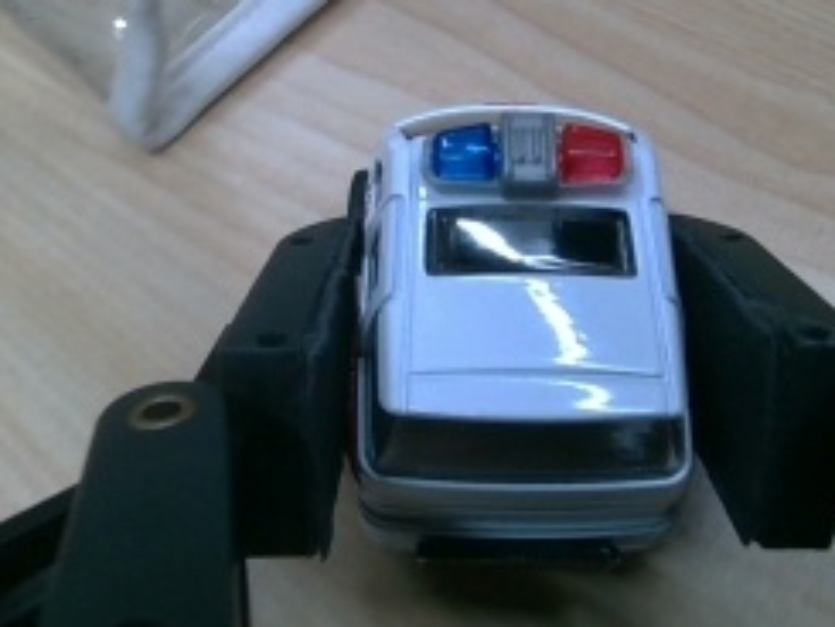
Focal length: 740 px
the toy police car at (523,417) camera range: 7 cm
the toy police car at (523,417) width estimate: 3 cm
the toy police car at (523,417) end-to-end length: 5 cm
